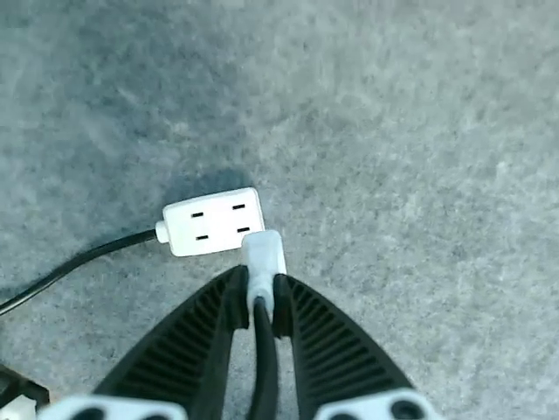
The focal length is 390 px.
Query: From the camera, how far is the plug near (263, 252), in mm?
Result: approx. 143 millimeters
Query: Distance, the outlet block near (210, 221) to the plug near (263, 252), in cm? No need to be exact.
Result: approx. 7 centimeters
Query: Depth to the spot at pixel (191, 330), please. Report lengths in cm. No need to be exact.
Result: approx. 10 centimeters
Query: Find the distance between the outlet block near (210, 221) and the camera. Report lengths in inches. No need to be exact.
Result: approx. 8 inches
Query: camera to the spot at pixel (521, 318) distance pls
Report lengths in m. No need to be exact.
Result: approx. 0.22 meters
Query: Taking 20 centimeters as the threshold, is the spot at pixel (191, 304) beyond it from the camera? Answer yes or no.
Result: no
